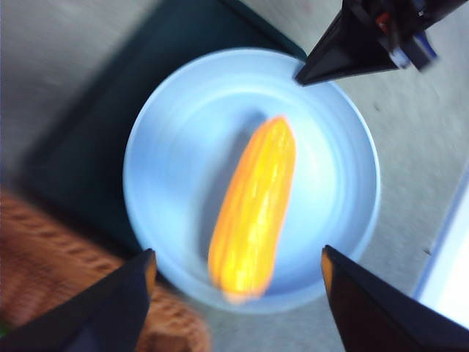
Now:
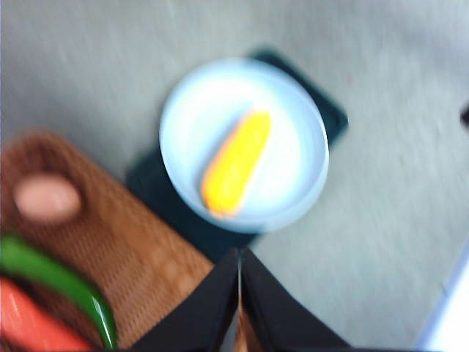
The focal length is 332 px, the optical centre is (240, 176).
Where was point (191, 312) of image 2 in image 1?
on the gripper
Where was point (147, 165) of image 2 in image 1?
[50, 151]
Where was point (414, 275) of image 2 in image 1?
[396, 242]
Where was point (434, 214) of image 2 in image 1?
[416, 167]
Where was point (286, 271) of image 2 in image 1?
hidden
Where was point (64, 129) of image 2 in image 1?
out of view
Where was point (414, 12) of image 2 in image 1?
out of view
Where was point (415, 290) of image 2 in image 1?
[398, 259]
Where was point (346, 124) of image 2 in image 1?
hidden
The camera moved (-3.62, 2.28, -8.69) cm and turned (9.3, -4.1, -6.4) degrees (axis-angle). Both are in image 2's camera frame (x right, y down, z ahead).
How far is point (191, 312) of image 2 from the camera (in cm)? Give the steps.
In image 1: it moves with the camera, so can't triangulate
Estimated depth: about 7.9 cm
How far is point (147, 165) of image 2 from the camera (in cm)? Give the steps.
In image 1: (50, 151)
Lens distortion: small
With the camera's turn undone = (50, 151) rotated by (-9.3, 4.1, 6.4) degrees = (82, 186)
Shift in x = 82 - 147 = -65 px
Pixels from centre = 82 - 240 = -158 px
Depth = (focal length * move right - pixels from centre * move ahead) / shift = (332 * (-3.62) - (-158) * (-8.69)) / (-65) = (-1201.84 - 1373.02) / (-65) = -2574.86 / (-65) = 39.6 cm
